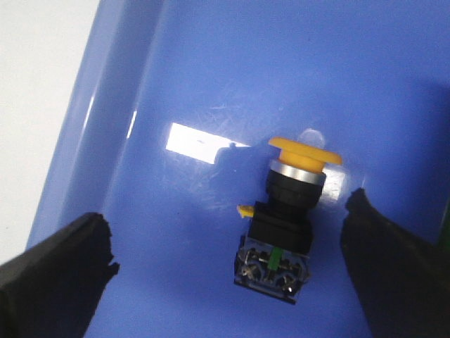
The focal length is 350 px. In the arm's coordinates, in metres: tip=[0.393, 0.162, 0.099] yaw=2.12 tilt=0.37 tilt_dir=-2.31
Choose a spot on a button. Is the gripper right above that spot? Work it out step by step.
Button: at (285, 211)
Going straight down, the gripper lands at: (236, 213)
Error right in the picture ≈ 0.025 m
Error up in the picture ≈ 0.007 m
Picture right, in the arm's axes = (cos(yaw), sin(yaw)) = (cos(2.12), sin(2.12)) = (-0.522, 0.853)
Picture up, in the arm's axes = (-sin(yaw), cos(yaw)) = (-0.853, -0.522)
Move = error right * picture right + error up * picture up = 0.025 * (-0.522, 0.853) + 0.007 * (-0.853, -0.522) = (-0.019, 0.018) m
New position = tip + move = (0.393, 0.162) + (-0.019, 0.018) = (0.374, 0.180) m
Distance to move = sqrt((-0.019)^2 + 0.018^2) = 0.026 m
Lined up (within 0.02 m)? 0.026 >= 0.02, so no
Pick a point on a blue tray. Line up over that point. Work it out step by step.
Blue tray: at (211, 84)
Going straight down, the gripper lands at: (236, 213)
Error right in the picture ≈ -0.016 m
Error up in the picture ≈ 0.073 m
Picture right, in the arm's axes = (cos(yaw), sin(yaw)) = (cos(2.12), sin(2.12)) = (-0.522, 0.853)
Picture up, in the arm's axes = (-sin(yaw), cos(yaw)) = (-0.853, -0.522)
Move = error right * picture right + error up * picture up = -0.016 * (-0.522, 0.853) + 0.073 * (-0.853, -0.522) = (-0.054, -0.052) m
New position = tip + move = (0.393, 0.162) + (-0.054, -0.052) = (0.339, 0.110) m
Distance to move = sqrt((-0.054)^2 + (-0.052)^2) = 0.075 m
Lined up to begin with (within 0.02 m)? 0.075 >= 0.02, so no
